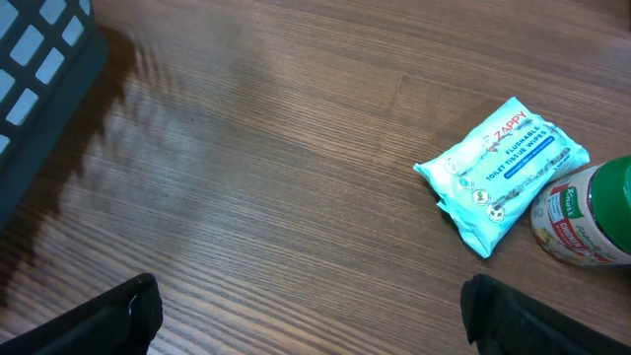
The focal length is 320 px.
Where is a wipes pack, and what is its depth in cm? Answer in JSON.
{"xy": [487, 177], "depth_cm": 24.0}
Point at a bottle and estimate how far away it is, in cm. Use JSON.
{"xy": [582, 207], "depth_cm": 20.4}
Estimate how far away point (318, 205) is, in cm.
26.4
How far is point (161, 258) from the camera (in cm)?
24.9
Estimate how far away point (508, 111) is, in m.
0.258
